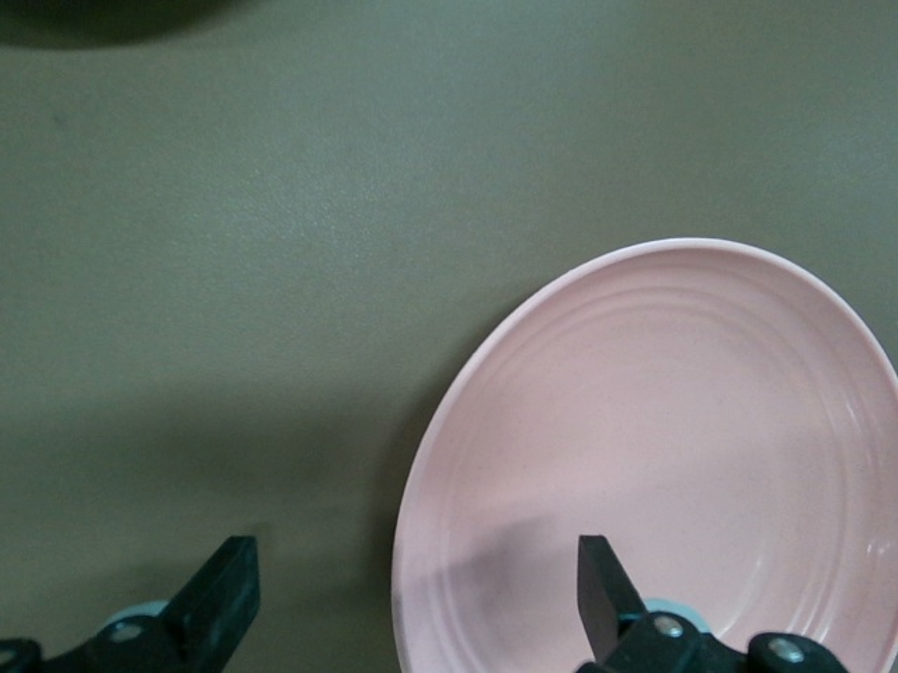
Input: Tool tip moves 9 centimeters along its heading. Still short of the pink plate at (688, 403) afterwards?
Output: No.
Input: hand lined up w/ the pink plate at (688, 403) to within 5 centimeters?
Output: No.
